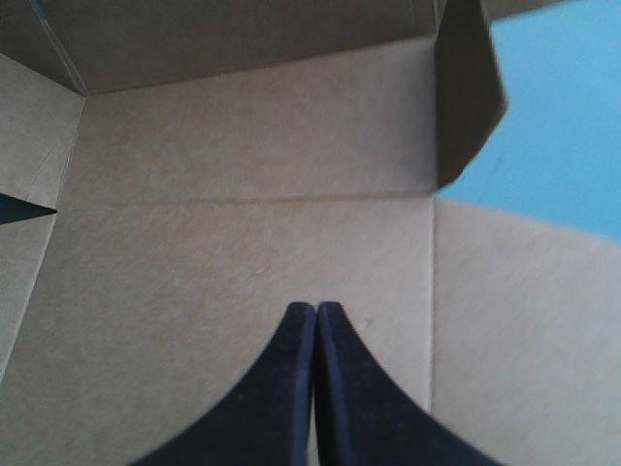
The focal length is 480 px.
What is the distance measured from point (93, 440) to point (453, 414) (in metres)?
0.23

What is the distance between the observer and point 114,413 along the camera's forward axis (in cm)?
30.7

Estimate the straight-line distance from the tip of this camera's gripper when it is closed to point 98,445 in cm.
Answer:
24.7

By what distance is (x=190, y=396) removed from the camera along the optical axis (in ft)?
1.03

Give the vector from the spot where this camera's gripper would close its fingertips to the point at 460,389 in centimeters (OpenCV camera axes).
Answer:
(9.8, 8.6, 19.6)

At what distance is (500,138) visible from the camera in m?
0.43

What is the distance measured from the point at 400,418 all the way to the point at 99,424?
0.962 ft

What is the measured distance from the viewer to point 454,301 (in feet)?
1.13

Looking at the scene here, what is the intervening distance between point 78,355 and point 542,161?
398 mm

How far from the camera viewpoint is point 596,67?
1.571 ft

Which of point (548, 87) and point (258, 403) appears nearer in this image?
point (258, 403)

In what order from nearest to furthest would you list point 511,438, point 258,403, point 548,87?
1. point 258,403
2. point 511,438
3. point 548,87

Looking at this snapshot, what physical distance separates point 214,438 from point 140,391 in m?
0.28

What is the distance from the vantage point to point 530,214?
1.307 ft

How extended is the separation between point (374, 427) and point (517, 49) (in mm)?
497

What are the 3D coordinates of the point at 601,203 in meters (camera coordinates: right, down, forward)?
(0.246, -0.006, 0.408)

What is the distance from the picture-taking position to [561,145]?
0.43 meters

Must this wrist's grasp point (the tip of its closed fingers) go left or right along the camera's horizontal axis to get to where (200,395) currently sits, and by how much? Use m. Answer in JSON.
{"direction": "left", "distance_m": 0.073}

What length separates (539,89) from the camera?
459mm

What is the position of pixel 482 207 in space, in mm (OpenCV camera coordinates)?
(143, -3, 397)

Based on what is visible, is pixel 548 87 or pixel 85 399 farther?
pixel 548 87

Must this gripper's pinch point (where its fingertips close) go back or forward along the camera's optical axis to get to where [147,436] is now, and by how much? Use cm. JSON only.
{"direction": "forward", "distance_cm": 18.0}

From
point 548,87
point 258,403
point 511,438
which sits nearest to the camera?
point 258,403

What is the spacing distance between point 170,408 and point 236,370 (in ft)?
0.15

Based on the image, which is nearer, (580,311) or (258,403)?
(258,403)

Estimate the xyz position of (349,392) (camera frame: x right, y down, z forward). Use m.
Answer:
(0.007, 0.030, 0.079)

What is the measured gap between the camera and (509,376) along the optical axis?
1.064ft
